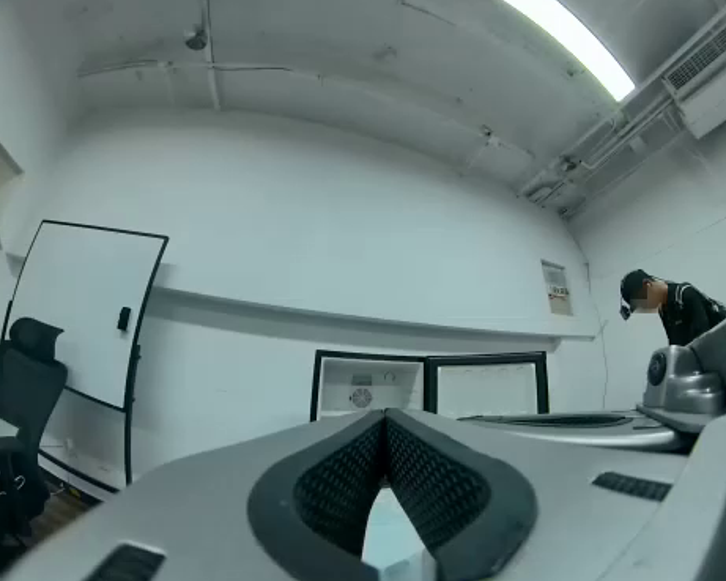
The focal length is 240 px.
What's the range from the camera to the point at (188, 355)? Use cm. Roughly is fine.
~121 centimetres

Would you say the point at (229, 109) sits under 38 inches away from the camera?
nope

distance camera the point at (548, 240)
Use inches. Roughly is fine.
~82 inches

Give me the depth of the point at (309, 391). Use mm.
~1292 millimetres

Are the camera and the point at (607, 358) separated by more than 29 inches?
yep

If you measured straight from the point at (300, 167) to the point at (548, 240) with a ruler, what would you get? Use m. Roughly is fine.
~2.54 metres

